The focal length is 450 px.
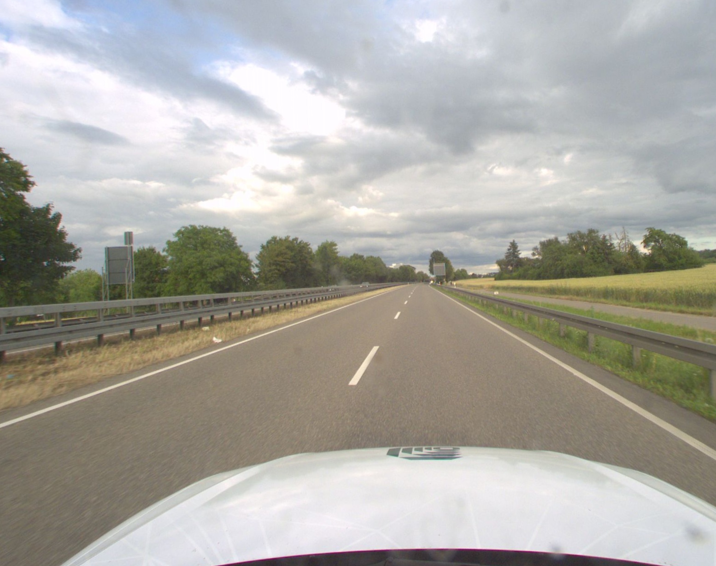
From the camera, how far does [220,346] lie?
11.5m

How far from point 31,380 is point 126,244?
2720 centimetres

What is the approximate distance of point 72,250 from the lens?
2837 cm

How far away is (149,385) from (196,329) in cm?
897

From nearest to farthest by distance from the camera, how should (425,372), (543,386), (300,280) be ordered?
(543,386) → (425,372) → (300,280)

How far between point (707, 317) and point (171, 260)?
58.1 meters

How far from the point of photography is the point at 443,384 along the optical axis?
256 inches

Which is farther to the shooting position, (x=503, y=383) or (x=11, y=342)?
(x=11, y=342)

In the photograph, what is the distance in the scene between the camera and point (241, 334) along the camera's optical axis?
13.9m

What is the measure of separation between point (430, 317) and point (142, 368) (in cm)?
1188

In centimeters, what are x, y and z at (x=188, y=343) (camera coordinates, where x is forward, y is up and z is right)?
(1203, -150, -416)

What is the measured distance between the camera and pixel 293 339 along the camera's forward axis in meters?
12.3

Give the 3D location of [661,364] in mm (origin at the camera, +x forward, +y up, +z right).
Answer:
(7307, -1444, 5422)

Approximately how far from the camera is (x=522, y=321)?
48.8 ft

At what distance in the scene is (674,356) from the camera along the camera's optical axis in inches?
223

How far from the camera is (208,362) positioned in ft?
30.3

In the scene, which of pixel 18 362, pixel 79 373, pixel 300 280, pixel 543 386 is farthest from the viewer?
pixel 300 280

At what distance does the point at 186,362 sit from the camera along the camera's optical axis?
9.30 m

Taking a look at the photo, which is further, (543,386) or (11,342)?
(11,342)

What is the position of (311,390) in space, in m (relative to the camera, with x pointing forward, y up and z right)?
(6.55, -1.51, -0.61)

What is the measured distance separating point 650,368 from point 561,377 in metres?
1.75

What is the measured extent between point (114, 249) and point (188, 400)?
100ft

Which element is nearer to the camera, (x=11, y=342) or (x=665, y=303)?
(x=11, y=342)
